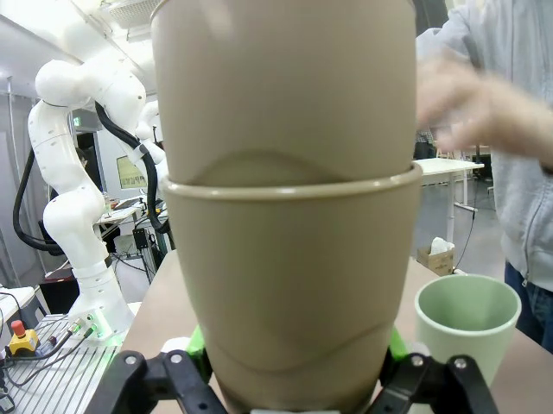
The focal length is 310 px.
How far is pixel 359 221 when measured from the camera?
0.218 ft

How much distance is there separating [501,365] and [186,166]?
1.195 feet

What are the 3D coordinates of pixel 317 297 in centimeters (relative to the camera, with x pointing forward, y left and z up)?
(7.2, -1.1, -1.9)

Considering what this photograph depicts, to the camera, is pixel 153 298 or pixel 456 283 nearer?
pixel 456 283

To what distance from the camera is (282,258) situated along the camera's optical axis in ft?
0.22

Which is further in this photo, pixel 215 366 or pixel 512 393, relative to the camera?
pixel 512 393

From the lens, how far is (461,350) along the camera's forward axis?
0.535 feet

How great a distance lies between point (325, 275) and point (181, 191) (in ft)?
0.13

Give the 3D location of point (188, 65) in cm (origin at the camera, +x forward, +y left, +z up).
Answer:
(6.2, 1.8, 3.3)

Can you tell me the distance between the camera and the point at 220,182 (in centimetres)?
6.8

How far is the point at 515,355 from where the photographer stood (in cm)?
24.7

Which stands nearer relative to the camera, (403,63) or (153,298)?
(403,63)

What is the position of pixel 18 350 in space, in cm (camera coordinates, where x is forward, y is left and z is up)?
(59.9, 68.4, -36.8)

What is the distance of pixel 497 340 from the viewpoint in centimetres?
15.1

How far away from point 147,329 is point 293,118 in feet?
1.88

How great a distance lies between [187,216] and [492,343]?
0.20 metres

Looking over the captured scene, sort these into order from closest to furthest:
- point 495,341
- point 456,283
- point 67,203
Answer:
point 495,341 → point 456,283 → point 67,203

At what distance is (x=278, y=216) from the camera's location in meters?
0.06

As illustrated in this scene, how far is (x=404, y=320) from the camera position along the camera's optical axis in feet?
1.30

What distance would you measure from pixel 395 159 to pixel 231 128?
37 millimetres

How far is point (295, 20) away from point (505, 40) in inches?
18.21

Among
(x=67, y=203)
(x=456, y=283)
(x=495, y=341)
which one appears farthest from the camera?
(x=67, y=203)

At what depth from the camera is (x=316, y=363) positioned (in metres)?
0.08
